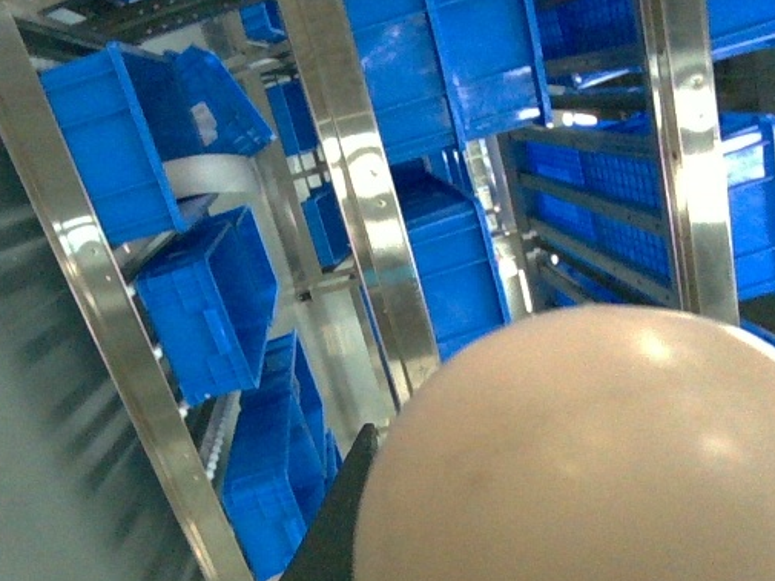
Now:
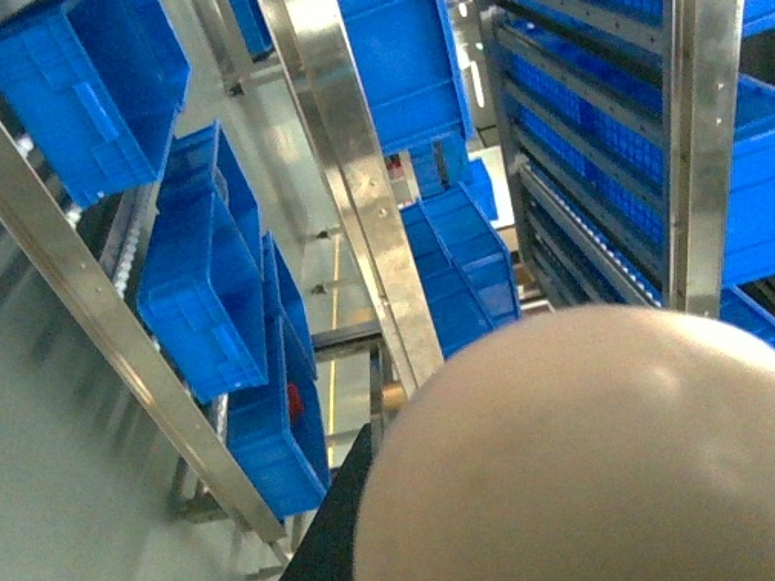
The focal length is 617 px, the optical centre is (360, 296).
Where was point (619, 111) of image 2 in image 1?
hidden
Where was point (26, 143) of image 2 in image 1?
[159, 351]
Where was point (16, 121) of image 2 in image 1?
[154, 334]
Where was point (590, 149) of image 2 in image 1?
hidden
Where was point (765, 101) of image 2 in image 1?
hidden
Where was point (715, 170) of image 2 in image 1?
hidden
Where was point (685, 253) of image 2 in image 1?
hidden
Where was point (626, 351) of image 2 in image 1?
on the gripper
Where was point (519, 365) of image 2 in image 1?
on the gripper
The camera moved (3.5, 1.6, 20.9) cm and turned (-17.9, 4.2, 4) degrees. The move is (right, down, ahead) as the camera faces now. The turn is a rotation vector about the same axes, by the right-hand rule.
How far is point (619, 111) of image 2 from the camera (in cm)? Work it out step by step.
In image 1: hidden, so can't triangulate
Estimated depth ~ 129.7 cm
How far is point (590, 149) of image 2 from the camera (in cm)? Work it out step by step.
In image 1: hidden, so can't triangulate
Estimated depth ~ 148.8 cm
